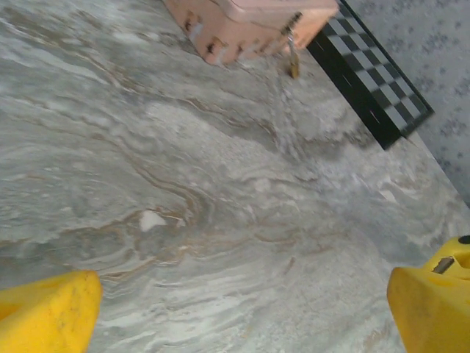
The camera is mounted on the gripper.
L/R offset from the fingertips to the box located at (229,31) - 1.6cm to the left
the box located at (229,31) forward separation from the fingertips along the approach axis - 30.9cm
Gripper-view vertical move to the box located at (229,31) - Up
